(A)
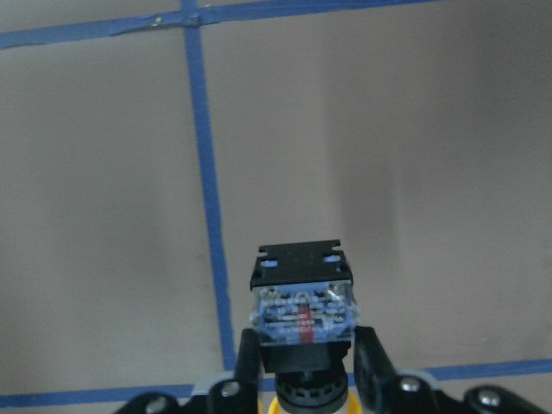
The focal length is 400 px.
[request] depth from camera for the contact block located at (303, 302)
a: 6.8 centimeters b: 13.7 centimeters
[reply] b: 13.7 centimeters
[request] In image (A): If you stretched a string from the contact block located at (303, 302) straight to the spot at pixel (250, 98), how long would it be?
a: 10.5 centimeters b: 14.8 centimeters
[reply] b: 14.8 centimeters
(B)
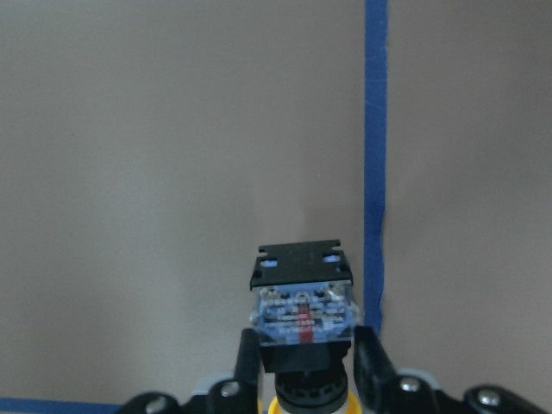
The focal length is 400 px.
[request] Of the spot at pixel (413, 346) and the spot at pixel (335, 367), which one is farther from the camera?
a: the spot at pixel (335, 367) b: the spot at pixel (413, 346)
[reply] b: the spot at pixel (413, 346)
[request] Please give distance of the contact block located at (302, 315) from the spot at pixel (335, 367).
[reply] 2.6 centimeters
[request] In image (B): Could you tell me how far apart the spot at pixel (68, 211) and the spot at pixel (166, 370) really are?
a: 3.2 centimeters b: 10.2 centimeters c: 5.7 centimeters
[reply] b: 10.2 centimeters
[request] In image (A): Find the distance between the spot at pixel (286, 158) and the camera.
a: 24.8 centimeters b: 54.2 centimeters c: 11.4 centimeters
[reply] a: 24.8 centimeters
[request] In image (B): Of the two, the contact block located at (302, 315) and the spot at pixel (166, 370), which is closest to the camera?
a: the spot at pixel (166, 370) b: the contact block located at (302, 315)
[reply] b: the contact block located at (302, 315)
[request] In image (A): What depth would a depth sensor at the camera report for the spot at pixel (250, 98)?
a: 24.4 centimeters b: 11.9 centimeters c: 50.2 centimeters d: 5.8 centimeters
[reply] a: 24.4 centimeters
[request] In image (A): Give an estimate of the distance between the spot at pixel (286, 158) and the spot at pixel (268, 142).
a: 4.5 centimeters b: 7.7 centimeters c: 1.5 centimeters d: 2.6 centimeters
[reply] c: 1.5 centimeters
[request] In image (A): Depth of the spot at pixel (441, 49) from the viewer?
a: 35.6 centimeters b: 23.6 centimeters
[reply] b: 23.6 centimeters
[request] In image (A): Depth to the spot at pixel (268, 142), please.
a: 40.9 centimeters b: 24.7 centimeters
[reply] b: 24.7 centimeters
